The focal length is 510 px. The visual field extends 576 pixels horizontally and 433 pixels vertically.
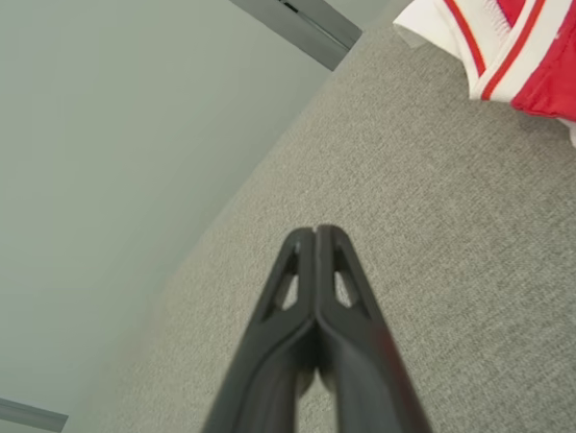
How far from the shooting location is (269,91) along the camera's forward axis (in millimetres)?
667

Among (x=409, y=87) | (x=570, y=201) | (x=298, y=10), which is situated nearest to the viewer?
(x=570, y=201)

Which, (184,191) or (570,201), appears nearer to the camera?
(570,201)

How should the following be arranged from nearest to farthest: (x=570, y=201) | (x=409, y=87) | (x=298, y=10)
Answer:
1. (x=570, y=201)
2. (x=409, y=87)
3. (x=298, y=10)

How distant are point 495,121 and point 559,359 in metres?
0.099

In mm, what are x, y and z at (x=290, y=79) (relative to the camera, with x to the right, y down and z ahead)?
(4, -178, 662)

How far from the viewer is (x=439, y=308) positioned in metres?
0.192

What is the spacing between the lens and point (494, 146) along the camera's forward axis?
201 mm

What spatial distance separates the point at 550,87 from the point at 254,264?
210mm

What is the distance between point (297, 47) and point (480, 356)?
54.1cm

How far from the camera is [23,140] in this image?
0.663 metres

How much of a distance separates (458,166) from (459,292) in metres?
0.057

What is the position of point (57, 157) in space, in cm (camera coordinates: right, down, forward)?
(-30.4, -7.9, 68.1)

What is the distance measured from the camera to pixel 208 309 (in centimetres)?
35.4

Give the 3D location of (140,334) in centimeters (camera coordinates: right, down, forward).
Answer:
(-13.4, 10.7, 47.4)

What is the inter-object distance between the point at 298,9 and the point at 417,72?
1.277 feet

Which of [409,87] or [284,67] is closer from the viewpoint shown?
[409,87]

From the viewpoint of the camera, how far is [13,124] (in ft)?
2.135

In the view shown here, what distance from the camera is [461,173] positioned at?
0.689 feet

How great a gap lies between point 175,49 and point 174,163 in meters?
0.156

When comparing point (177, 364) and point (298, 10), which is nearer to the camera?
point (177, 364)

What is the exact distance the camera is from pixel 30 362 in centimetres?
87.3

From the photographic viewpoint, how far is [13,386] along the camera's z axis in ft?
2.939
